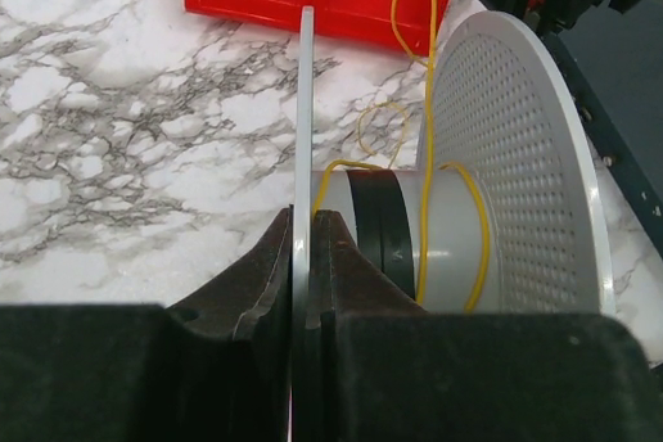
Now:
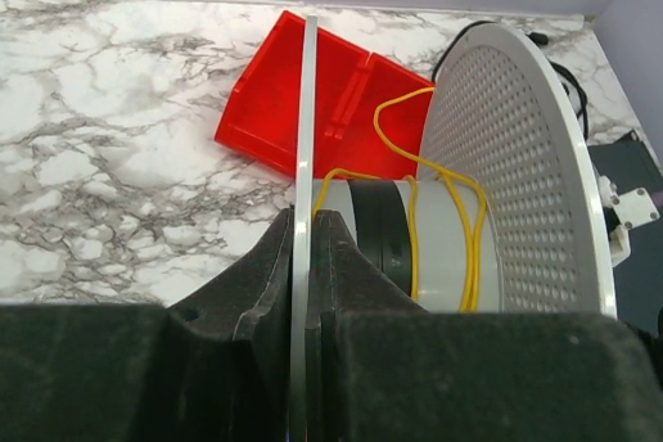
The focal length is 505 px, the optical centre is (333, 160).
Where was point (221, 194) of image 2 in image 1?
[214, 71]
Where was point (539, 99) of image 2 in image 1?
moved
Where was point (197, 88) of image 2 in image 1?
out of view
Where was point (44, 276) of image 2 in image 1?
[51, 206]
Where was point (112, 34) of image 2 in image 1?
out of view
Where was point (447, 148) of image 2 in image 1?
moved
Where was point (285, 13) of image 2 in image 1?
out of view
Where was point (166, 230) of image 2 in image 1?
[164, 126]
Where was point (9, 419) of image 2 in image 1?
on the gripper
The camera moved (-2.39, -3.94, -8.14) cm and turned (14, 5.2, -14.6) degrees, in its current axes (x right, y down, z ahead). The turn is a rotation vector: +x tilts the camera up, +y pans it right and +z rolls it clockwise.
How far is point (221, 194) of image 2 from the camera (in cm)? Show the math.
Match in image 1: (214, 71)
Lens distortion: small
Without the rotation = (214, 71) rotated by (-14, -5.2, 14.6) degrees = (179, 160)
Parallax in x = 179 - 221 = -42 px
Pixels from centre = 179 - 333 = -154 px
Depth = (focal length * move right - pixels from centre * move ahead) / parallax = (505 * (-2.39) - (-154) * (-8.14)) / (-42) = (-1206.95 - 1253.56) / (-42) = -2460.51 / (-42) = 58.6 cm
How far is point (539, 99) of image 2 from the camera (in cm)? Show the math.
Match in image 1: it moved, so can't triangulate
Estimated depth: about 13.8 cm
